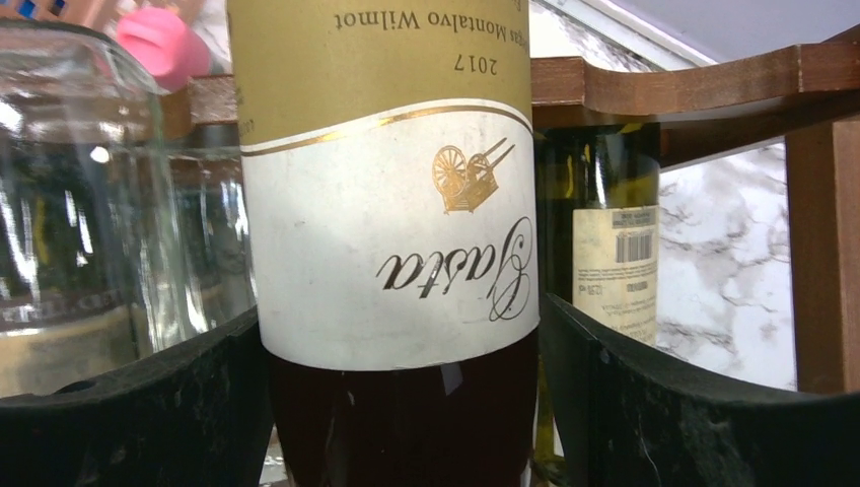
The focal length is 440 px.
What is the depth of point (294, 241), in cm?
8.8
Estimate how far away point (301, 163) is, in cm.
8.5
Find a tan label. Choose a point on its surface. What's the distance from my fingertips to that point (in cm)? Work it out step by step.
Where the fingertips would meet: pixel (416, 302), depth ~ 14.9 cm
Tan label: pixel (324, 51), depth ~ 8.1 cm
Ahead = object depth - fingertip depth = 8.1 - 14.9 = -6.8 cm
Right of the fingertips ~ -1.5 cm
Down from the fingertips ~ -5.5 cm
Total distance = sqrt(ahead**2 + right**2 + down**2) = sqrt((-6.8)**2 + (-1.5)**2 + (-5.5)**2) = 8.9 cm
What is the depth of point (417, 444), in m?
0.090
